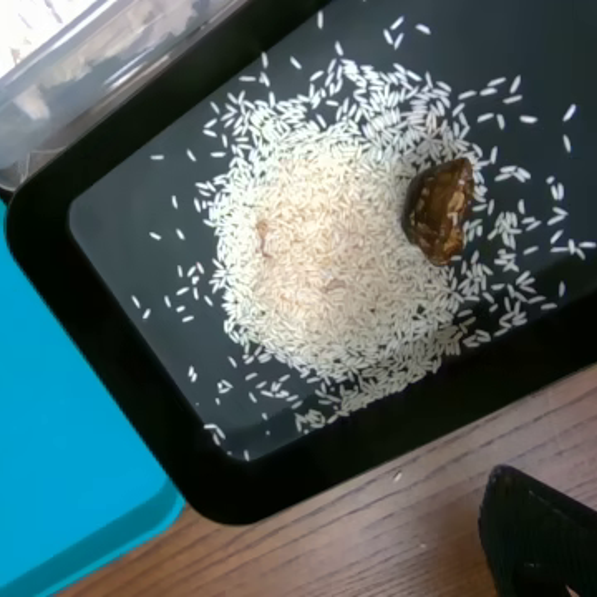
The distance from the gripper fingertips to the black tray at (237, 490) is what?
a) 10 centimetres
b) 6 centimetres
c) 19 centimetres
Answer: c
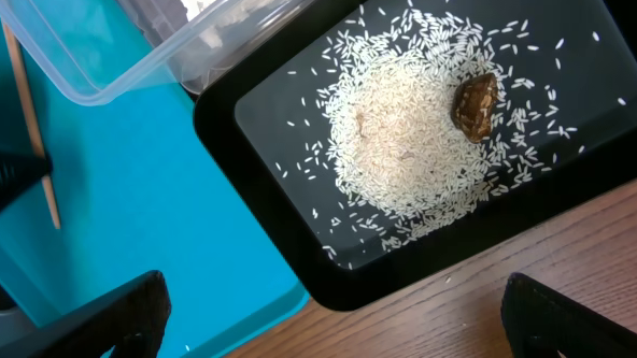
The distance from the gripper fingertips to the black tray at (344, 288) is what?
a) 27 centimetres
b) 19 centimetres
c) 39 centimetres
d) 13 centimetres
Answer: b
